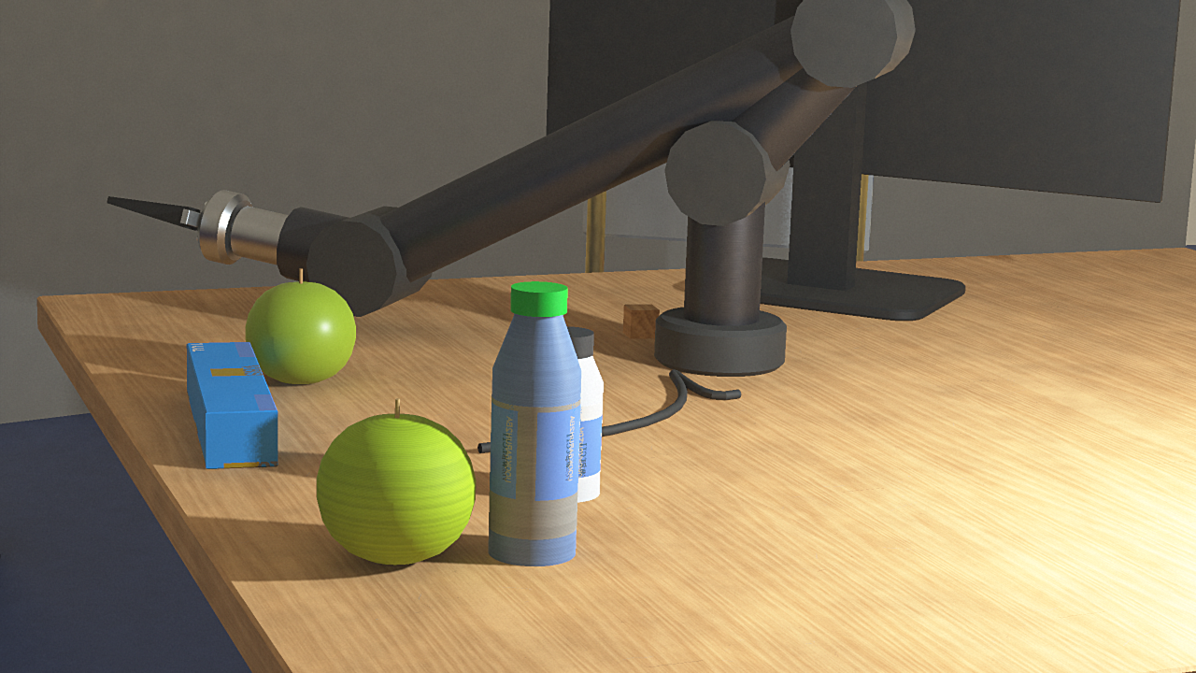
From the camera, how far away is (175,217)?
5.444 ft

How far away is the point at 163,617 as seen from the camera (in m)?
3.299

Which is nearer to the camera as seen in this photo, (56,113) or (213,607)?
(213,607)

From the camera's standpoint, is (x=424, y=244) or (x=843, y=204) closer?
(x=424, y=244)

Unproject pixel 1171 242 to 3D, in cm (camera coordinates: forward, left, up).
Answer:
(643.4, -178.6, 29.3)

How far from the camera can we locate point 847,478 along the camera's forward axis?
1285mm

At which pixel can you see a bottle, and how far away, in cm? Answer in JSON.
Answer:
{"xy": [534, 433], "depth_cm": 108.4}

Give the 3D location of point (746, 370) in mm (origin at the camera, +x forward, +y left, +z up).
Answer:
(1534, -110, -25)

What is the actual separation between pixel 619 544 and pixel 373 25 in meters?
3.697

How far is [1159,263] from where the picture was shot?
2.076m

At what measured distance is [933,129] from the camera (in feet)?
5.876

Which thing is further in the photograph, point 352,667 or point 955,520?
point 955,520

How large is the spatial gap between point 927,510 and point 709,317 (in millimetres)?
362

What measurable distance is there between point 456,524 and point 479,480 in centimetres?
17.4

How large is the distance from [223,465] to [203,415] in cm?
3.6

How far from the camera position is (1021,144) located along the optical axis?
1759mm

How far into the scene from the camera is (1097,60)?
1.719 m

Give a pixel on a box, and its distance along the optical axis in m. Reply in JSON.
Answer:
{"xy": [232, 406], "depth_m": 1.264}

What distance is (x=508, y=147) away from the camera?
4.979 metres
